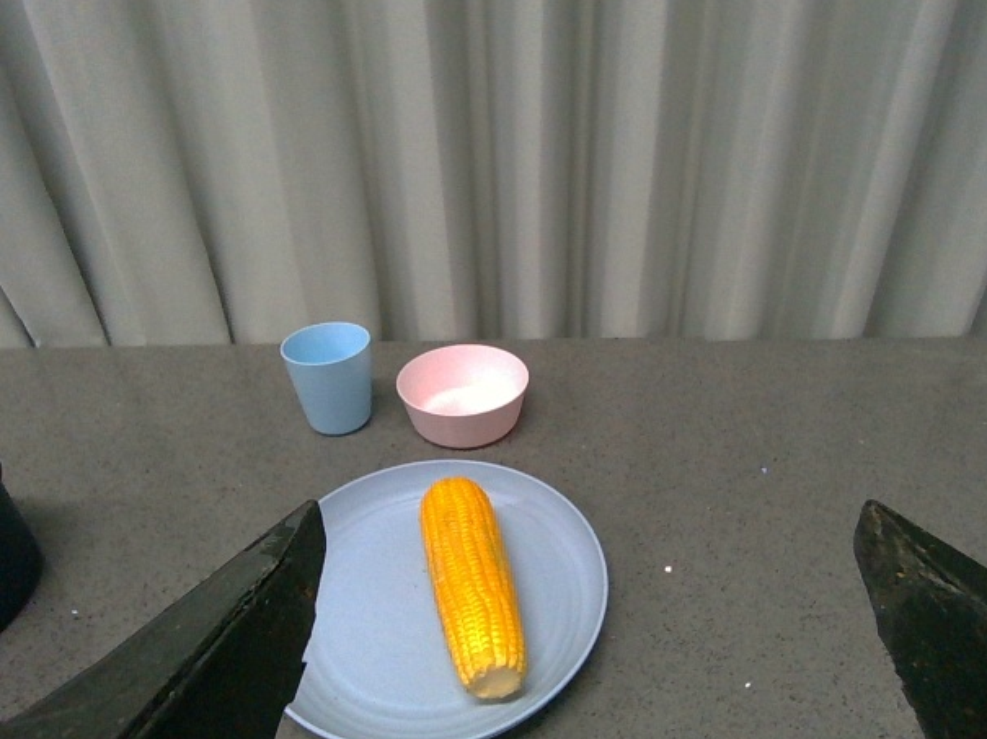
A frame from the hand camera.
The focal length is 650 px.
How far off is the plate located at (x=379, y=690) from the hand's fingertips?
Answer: 32.3 centimetres
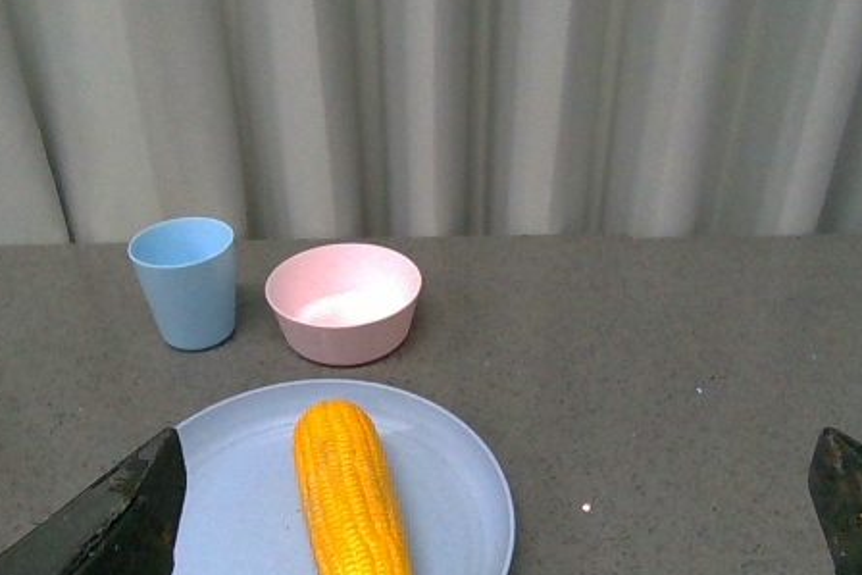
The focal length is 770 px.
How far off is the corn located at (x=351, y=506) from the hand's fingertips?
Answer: 30.6 centimetres
